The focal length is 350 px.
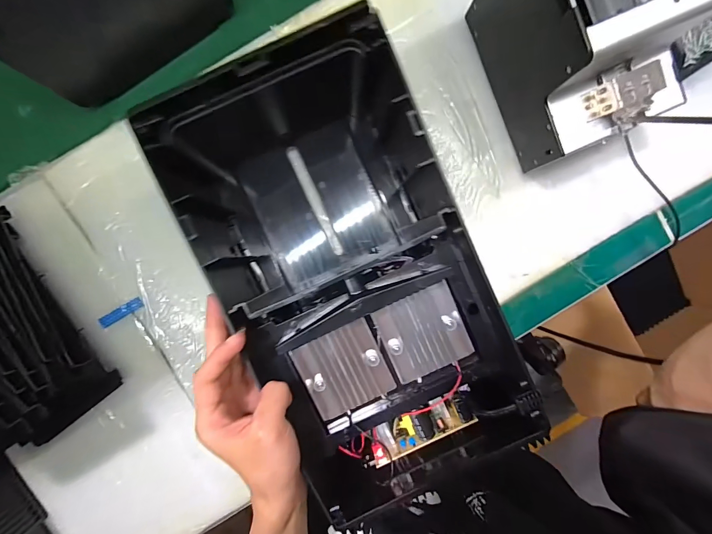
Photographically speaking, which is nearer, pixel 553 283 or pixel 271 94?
pixel 271 94

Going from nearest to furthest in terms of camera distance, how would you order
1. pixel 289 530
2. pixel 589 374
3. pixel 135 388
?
pixel 289 530 < pixel 135 388 < pixel 589 374

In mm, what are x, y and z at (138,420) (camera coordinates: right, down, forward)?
(-245, 174, 394)

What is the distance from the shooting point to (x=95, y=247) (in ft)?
1.26

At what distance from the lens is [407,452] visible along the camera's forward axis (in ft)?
1.01

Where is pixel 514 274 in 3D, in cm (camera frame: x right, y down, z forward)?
(18.5, 1.0, 40.8)

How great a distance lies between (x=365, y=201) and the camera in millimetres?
391

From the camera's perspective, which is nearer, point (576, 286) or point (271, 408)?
point (271, 408)

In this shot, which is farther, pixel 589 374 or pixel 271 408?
pixel 589 374

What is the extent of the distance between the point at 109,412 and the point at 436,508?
0.36 meters

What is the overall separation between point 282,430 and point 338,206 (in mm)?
238

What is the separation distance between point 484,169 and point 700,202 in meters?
0.28

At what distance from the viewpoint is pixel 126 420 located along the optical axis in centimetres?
39.4

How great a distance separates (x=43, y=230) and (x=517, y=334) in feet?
1.72

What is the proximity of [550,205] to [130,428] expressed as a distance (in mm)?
543

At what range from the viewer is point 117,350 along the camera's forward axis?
1.257 ft

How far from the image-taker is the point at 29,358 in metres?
0.32

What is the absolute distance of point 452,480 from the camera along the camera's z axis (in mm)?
321

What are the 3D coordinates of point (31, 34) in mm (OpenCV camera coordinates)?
(-255, -183, 292)

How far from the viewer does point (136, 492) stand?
39.8 cm

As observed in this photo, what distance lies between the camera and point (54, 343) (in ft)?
1.12

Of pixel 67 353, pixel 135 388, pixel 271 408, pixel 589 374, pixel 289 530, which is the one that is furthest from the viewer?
pixel 589 374

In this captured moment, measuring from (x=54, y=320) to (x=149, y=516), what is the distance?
0.821ft
